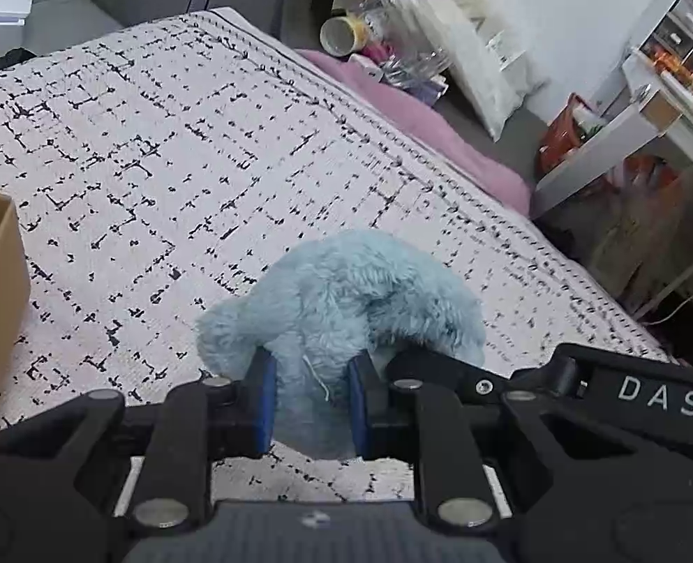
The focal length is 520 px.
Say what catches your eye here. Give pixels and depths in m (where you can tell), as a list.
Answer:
- fluffy light-blue plush toy (347, 309): 0.141 m
- patterned bed cover (180, 162): 0.395 m
- pink blanket (431, 128)

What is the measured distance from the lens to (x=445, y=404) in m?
0.097

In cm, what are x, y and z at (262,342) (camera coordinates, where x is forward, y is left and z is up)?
(14.0, 2.3, -1.7)

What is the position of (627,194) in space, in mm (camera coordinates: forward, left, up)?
(809, -497, 143)

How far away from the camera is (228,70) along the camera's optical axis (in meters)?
0.489

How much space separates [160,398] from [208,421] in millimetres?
212

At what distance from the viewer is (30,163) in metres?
0.322

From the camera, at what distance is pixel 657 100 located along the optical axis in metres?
0.458

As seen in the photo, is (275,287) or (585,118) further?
(585,118)

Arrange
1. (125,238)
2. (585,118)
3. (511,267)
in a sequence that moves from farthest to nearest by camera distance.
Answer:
(585,118)
(511,267)
(125,238)

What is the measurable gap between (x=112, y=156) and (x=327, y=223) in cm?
18.5

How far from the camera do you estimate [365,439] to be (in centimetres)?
10.3

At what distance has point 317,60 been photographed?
0.626 meters

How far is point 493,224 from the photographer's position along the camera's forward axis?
533mm

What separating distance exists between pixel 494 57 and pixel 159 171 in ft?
2.371

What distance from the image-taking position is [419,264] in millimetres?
156

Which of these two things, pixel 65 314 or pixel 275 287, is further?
pixel 65 314

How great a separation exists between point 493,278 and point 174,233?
28.9 centimetres
